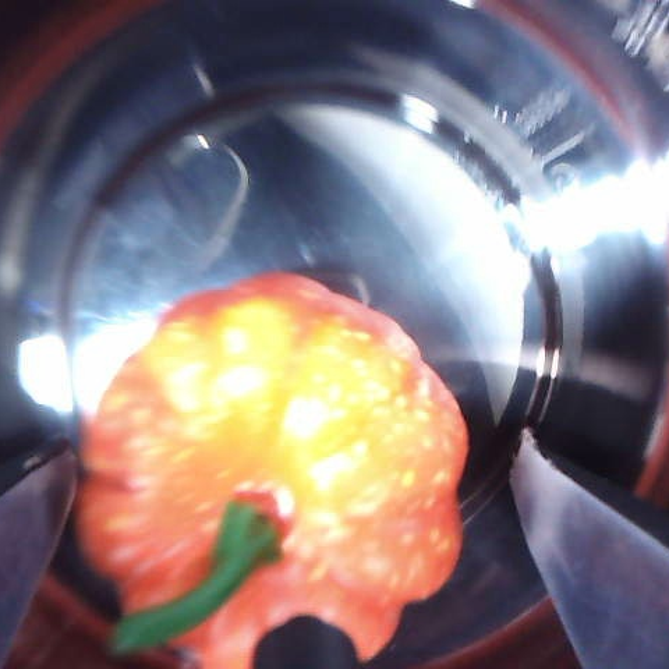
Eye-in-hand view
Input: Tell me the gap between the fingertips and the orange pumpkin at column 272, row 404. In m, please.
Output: 0.035 m.
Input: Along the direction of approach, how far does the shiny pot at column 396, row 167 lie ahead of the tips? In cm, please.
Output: 3.1 cm.
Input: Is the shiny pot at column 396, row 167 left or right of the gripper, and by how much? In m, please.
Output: Right: 0.023 m.
